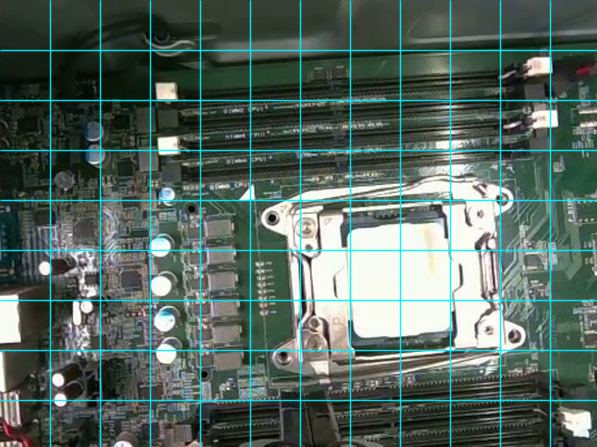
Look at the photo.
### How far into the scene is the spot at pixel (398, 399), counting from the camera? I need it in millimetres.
209 mm

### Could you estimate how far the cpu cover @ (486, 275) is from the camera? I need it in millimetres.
207 mm

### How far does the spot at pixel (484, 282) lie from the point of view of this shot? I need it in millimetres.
207 mm

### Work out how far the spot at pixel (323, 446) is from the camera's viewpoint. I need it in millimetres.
119 mm

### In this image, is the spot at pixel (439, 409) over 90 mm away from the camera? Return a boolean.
true

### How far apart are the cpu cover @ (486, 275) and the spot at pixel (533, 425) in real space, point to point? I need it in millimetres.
63 mm

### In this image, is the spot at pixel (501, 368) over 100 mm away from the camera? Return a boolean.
true

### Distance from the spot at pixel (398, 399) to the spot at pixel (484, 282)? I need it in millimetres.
58 mm

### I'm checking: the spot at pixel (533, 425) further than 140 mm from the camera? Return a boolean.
true

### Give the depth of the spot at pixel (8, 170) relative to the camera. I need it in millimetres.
193 mm

